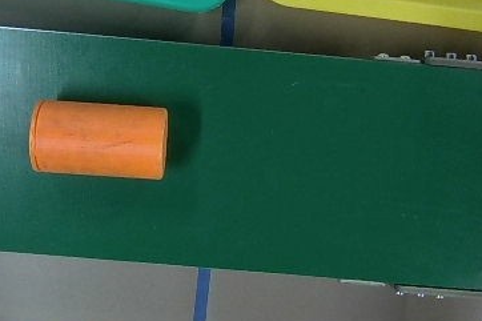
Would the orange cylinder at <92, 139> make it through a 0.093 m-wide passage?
yes
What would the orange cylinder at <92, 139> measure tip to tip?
around 0.083 m
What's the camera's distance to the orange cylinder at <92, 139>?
Depth: 0.379 m.
